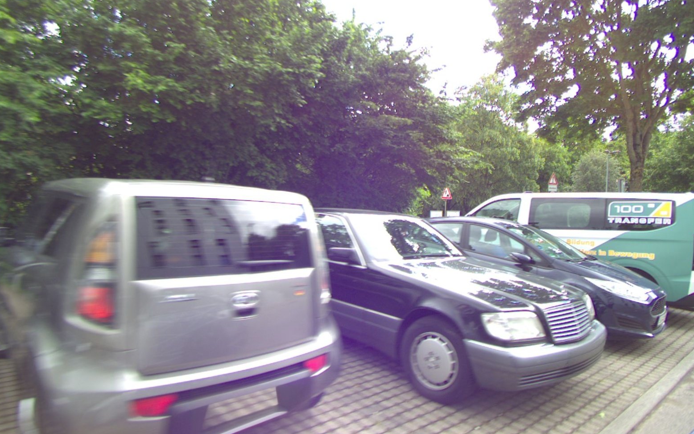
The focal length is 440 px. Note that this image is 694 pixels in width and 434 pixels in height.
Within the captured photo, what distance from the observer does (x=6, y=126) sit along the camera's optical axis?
289 inches

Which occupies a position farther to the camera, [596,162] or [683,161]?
[596,162]

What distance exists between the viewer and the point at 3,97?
300 inches

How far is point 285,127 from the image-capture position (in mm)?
11405

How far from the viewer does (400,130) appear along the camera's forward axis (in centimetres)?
1365

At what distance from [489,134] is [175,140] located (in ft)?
123

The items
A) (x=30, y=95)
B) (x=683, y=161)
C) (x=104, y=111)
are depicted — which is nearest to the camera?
(x=30, y=95)

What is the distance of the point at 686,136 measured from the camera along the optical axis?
2704 cm

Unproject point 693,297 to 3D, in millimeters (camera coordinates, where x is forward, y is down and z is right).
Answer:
(6377, 1107, 4938)

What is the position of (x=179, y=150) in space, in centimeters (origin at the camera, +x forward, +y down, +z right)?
(996, -144, -379)

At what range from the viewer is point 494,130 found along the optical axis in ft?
141

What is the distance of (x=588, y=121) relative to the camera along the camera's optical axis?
15326 mm

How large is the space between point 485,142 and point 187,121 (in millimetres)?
38882

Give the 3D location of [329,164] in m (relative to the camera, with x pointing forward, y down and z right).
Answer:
(12.75, -1.44, -0.51)

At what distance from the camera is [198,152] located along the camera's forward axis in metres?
10.4

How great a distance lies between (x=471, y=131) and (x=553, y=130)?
31.5 m

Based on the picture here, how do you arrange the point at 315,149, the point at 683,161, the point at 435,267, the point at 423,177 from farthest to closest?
the point at 683,161 → the point at 423,177 → the point at 315,149 → the point at 435,267

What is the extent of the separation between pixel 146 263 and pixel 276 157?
9.54 m

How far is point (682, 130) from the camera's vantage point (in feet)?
88.6

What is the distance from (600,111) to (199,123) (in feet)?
37.6

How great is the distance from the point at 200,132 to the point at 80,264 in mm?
8002

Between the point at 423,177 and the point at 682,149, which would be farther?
the point at 682,149
